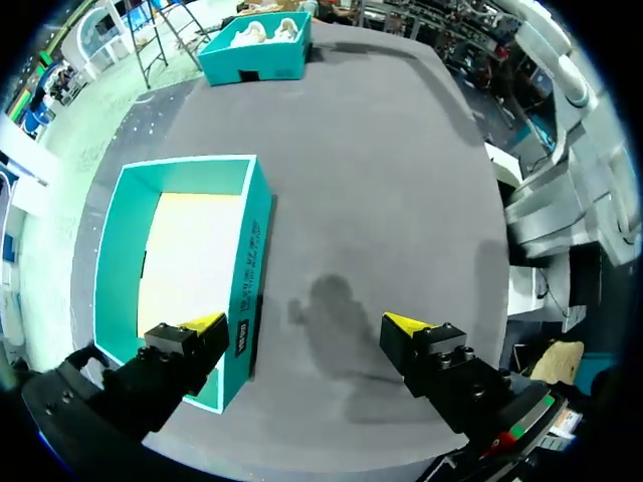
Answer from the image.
Question: Distance, the spot at (483, 276) to the spot at (195, 280) in mm? Roughly is fine. Reply in plain English.
Answer: My estimate is 628 mm.

Question: Does the spot at (484, 217) fall at a range of less than 600 mm from the camera?
Answer: Yep

Question: Is the spot at (195, 280) less than 150 mm away from where the picture was taken?
Answer: Nope

Question: distance from camera to the spot at (304, 219) in mm? Roughly is fine. Reply in plain English.
Answer: 401 mm.

Question: What's the depth of the spot at (274, 225) in this frame in mm? Roughly is fine. Reply in plain English.
Answer: That's 397 mm.

Question: Guess how far the spot at (316, 191) is from the lens. (Unit: mm) Roughly is fine. Reply in plain English.
Answer: Its depth is about 415 mm.

Question: Tell me how far into the scene the spot at (374, 257) sits, measured from the camera. (Unit: mm) Roughly is fine. Reply in plain English.
Answer: Looks like 387 mm.

Question: Does the spot at (483, 276) fall at a range of less than 200 mm from the camera?
Answer: Nope

